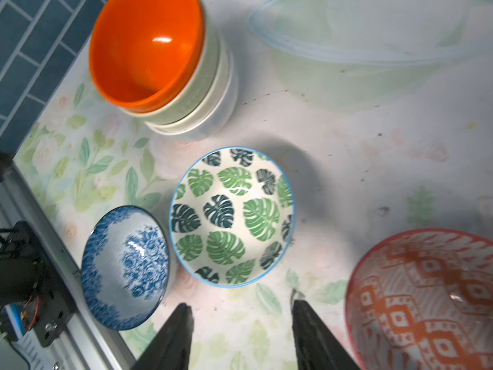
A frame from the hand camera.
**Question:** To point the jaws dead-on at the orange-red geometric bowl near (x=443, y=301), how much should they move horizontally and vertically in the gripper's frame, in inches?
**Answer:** right by 6.6 in, then down by 2.4 in

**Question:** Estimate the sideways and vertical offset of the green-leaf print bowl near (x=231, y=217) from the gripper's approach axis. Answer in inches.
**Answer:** left by 0.3 in, then down by 1.7 in

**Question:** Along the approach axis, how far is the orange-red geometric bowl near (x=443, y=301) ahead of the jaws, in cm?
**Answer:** 5.1 cm

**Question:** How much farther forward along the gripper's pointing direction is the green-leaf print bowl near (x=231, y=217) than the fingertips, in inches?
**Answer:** 5.4 in

